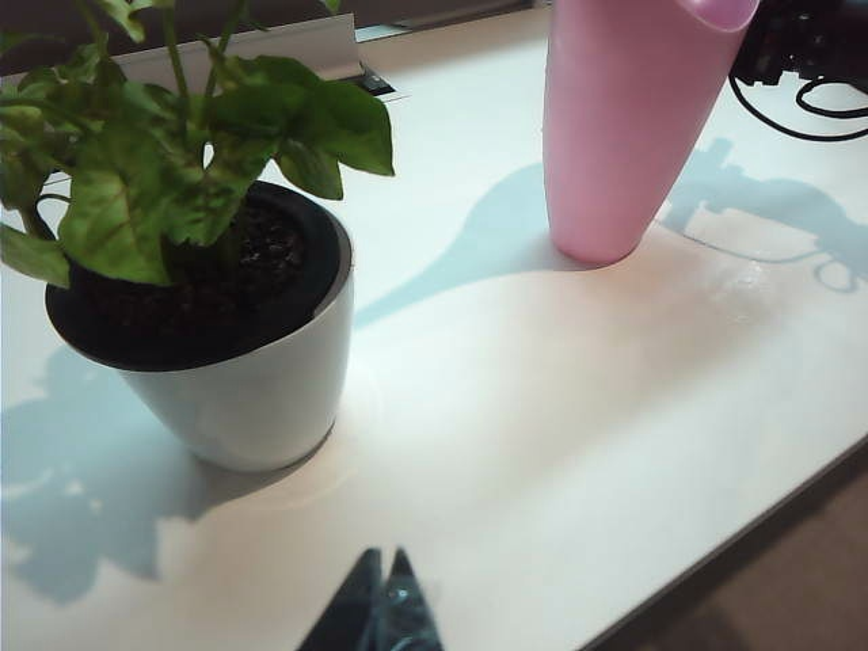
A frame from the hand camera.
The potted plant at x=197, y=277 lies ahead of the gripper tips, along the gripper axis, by 20 centimeters.
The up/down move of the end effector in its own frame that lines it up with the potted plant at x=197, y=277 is 4 centimeters down.
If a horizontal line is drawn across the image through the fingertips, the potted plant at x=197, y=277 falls above it.
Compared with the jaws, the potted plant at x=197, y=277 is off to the left.
